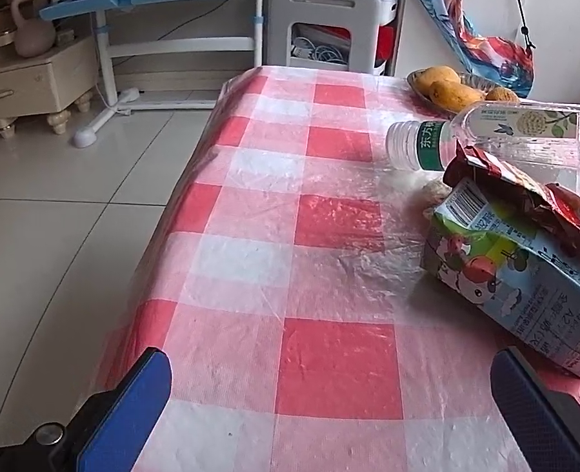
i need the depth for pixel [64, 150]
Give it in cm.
118.4 centimetres
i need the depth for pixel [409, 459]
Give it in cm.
13.9 centimetres
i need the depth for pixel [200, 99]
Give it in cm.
139.7 centimetres
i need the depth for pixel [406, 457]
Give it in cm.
14.0 centimetres
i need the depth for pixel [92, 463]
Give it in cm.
6.6 centimetres
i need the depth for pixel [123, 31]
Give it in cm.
130.1 centimetres
